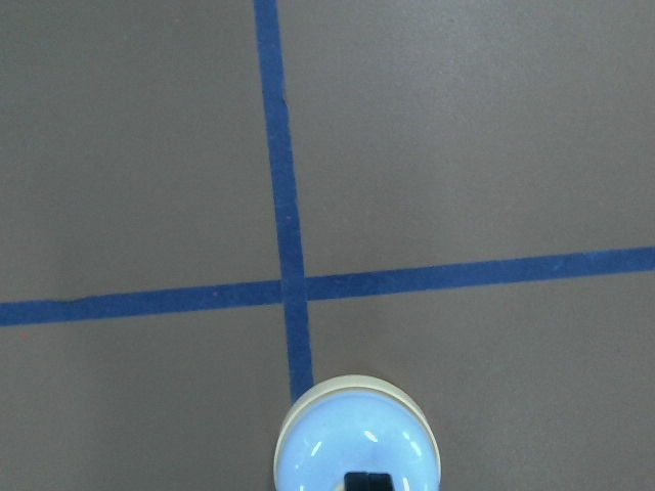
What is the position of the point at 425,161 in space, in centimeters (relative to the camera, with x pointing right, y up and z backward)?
(4.1, 3.5, -20.0)

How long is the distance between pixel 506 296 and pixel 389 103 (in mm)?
95

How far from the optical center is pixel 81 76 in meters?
0.205

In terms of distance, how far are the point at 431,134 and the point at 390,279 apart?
0.064m

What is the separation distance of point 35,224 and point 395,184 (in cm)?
15.6

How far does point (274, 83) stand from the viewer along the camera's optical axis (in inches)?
7.99

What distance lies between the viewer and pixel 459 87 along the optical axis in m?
0.201

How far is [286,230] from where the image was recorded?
20.1 centimetres

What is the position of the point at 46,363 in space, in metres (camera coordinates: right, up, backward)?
(-0.120, -0.051, -0.202)

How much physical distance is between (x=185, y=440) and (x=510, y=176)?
17.6 cm

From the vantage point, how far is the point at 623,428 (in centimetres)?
19.4

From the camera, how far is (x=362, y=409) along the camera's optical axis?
17.0 centimetres

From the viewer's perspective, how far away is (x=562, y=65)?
20.0cm

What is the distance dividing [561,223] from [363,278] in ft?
0.281

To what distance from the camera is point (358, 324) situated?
0.651 feet

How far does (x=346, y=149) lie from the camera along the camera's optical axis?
0.660ft

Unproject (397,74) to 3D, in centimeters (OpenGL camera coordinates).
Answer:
(3.0, 7.2, -20.1)

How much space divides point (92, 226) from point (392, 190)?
0.425ft
